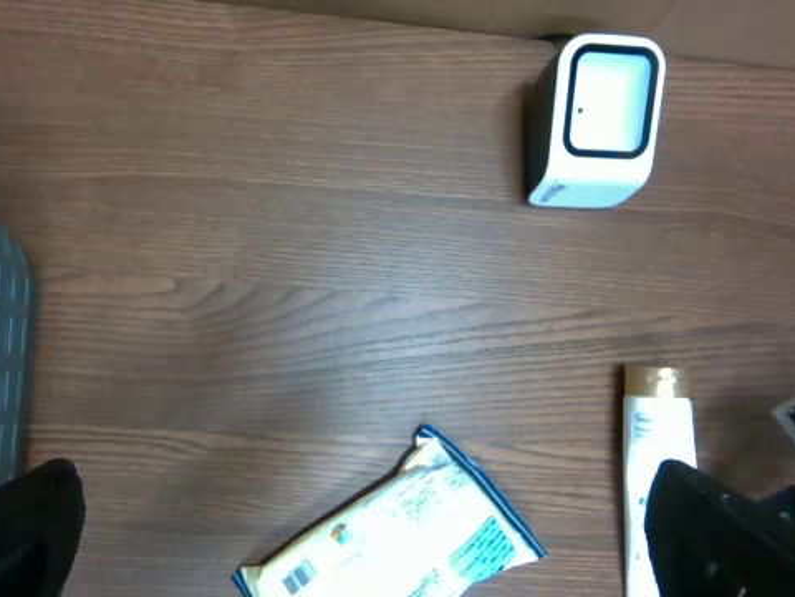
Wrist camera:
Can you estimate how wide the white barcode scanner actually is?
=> 10.2 centimeters.
